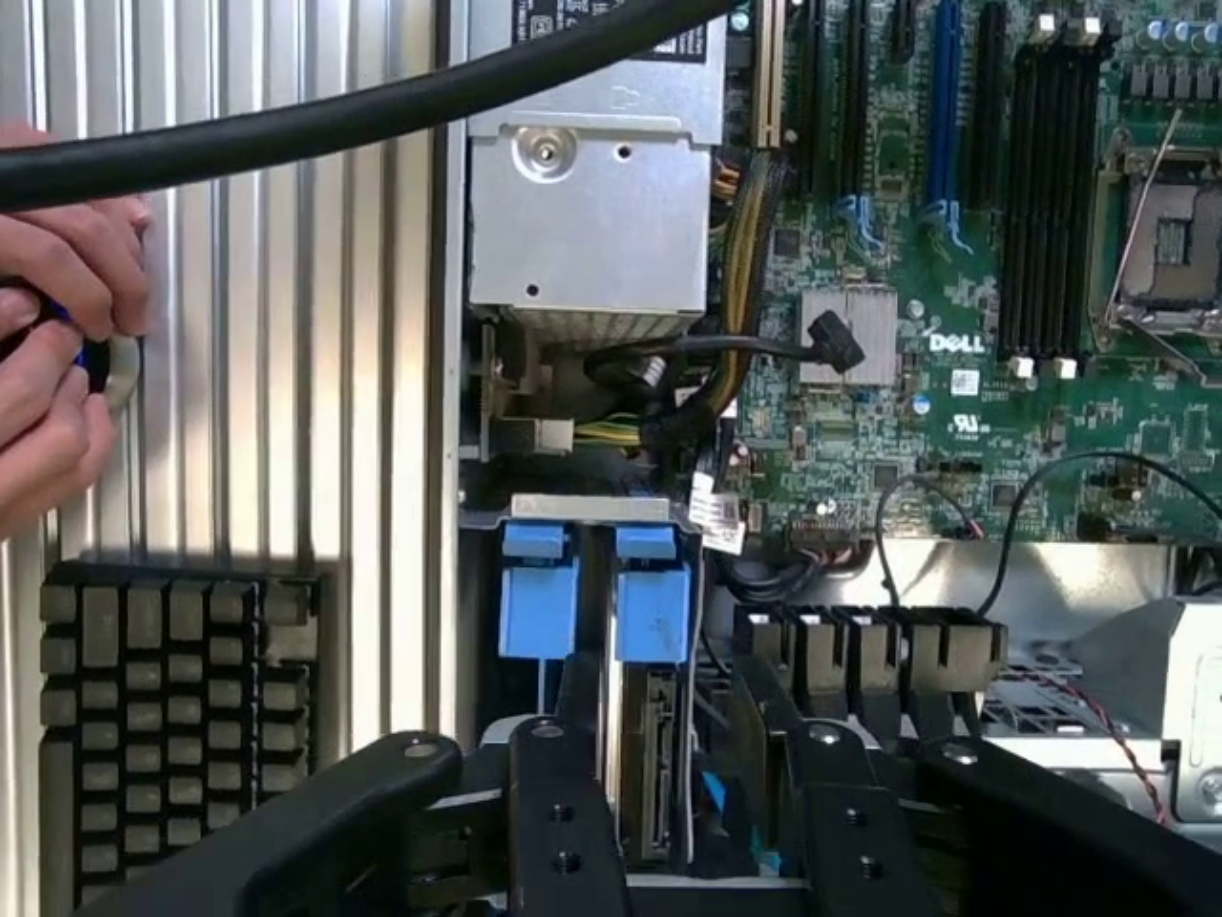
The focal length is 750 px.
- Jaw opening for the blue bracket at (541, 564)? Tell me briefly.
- About 2.1 centimetres, judging by the image.
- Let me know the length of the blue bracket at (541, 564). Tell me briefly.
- Approximately 3.9 centimetres.
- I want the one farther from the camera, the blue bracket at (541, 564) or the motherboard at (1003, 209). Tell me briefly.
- My answer is the motherboard.
